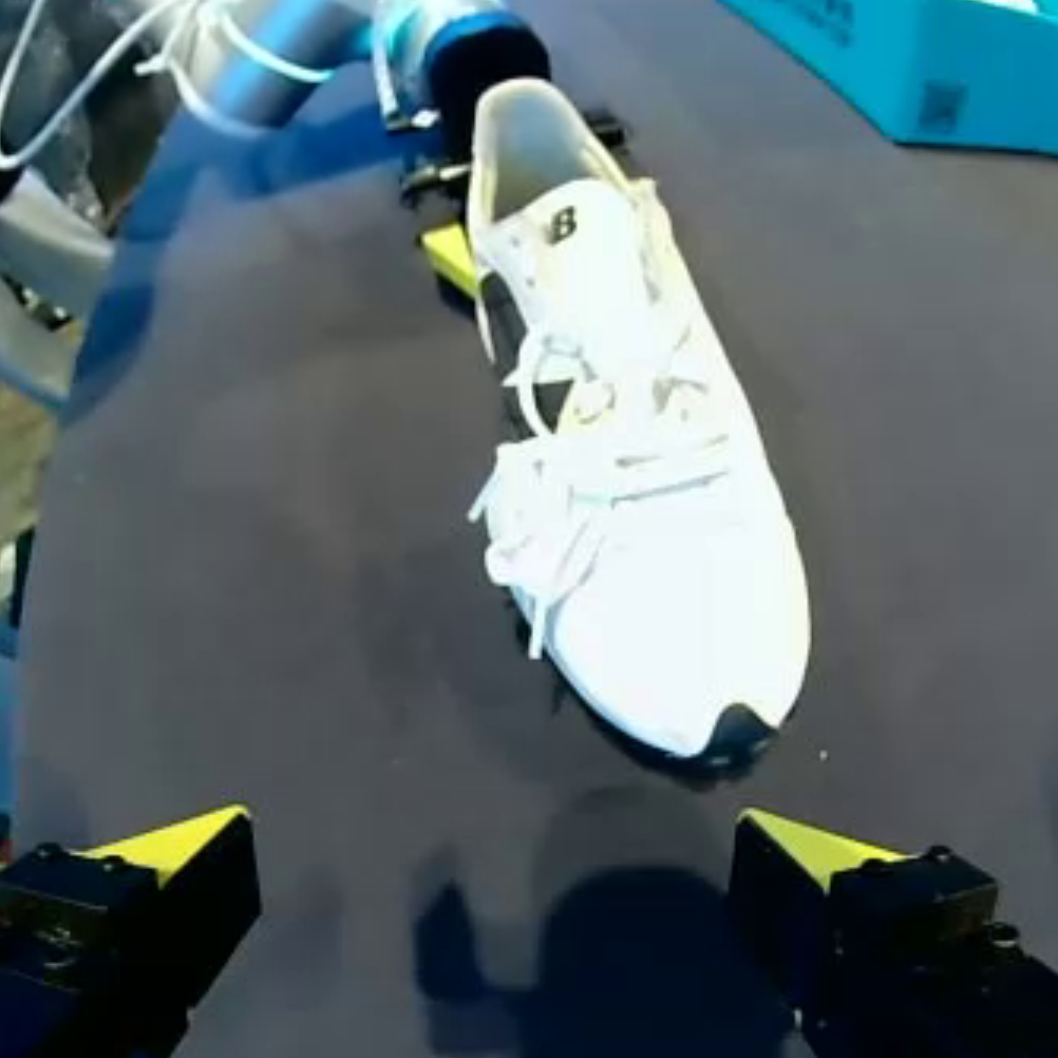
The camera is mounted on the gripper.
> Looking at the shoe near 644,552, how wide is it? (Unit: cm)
Approximately 8.6 cm.
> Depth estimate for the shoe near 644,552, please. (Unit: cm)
The depth is 20.6 cm.
